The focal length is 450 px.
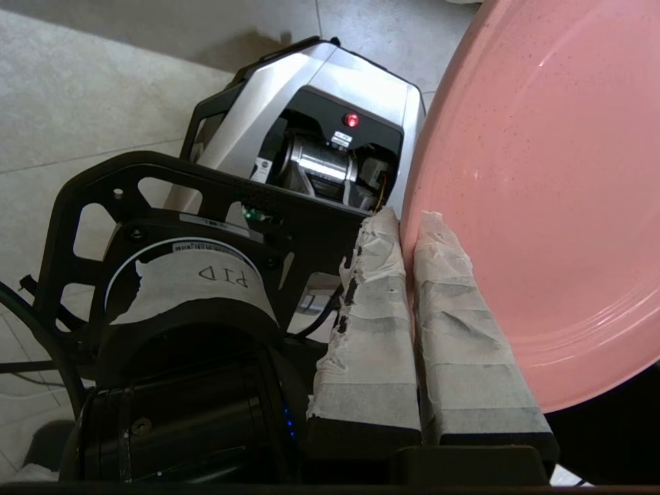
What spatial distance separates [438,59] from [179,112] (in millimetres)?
629

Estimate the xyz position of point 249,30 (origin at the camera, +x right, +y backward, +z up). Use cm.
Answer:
(-16.9, -97.0, 45.8)

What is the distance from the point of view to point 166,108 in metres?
1.009

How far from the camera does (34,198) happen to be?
3.400 feet

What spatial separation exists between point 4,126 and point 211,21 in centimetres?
46.3

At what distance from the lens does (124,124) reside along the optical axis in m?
1.004

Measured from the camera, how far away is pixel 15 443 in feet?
4.350

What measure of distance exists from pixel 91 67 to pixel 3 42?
0.460 feet

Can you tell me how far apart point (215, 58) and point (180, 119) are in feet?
0.506

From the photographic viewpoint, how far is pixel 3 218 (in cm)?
104.2

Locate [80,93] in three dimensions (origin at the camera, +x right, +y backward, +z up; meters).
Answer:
(-0.503, -0.955, 0.313)

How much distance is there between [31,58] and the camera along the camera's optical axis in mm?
908

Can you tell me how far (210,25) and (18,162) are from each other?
1.617 feet

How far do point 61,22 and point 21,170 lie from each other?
0.320 meters

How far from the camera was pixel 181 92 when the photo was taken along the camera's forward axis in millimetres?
1000

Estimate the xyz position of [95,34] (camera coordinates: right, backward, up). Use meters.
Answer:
(-0.452, -0.911, 0.413)

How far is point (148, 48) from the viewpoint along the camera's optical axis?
0.944 metres

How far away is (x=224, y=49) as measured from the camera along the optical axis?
0.978m
